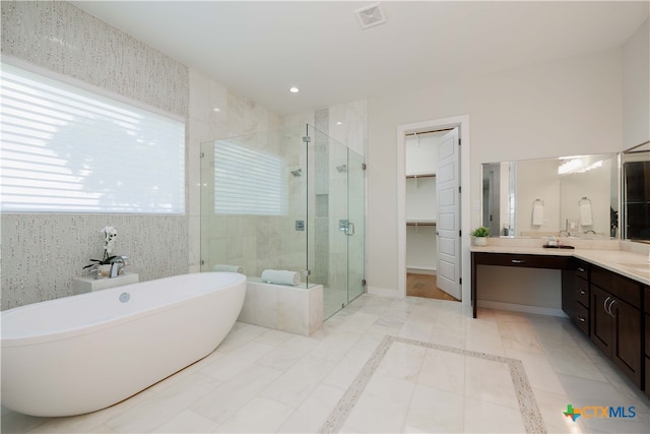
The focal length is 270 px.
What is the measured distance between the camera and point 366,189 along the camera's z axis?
398 cm

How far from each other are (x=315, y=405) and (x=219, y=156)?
106 inches

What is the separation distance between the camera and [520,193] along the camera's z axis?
10.3 ft

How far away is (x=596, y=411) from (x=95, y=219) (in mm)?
3694

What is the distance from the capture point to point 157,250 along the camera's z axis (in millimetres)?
2713

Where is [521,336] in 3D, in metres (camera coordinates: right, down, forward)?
(1.82, 1.11, 2.54)

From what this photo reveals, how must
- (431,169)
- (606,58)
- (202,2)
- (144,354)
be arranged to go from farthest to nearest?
(431,169) → (606,58) → (202,2) → (144,354)

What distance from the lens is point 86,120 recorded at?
224 centimetres

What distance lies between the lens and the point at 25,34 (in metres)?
1.91

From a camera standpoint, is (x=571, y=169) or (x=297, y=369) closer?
(x=297, y=369)

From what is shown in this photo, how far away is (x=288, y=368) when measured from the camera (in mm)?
2014

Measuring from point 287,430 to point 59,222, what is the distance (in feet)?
7.23

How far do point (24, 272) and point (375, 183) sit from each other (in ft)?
11.7

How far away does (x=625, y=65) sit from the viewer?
2.65 m

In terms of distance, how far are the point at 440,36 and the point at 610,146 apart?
209 centimetres

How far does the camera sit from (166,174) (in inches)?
112

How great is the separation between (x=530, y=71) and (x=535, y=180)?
1.21m

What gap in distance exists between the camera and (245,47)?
107 inches

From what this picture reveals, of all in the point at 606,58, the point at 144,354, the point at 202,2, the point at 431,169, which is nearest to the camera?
the point at 144,354

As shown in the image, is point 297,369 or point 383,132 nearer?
point 297,369

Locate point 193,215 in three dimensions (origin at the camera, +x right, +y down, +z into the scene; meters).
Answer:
(-1.48, -0.01, 3.07)

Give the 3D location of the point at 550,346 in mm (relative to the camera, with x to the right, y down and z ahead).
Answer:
(1943, 1109, 2352)

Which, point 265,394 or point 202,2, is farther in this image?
point 202,2
